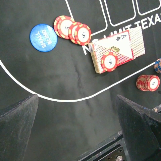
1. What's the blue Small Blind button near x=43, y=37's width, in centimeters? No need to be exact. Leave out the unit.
5
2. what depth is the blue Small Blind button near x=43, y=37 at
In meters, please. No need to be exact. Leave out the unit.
0.24
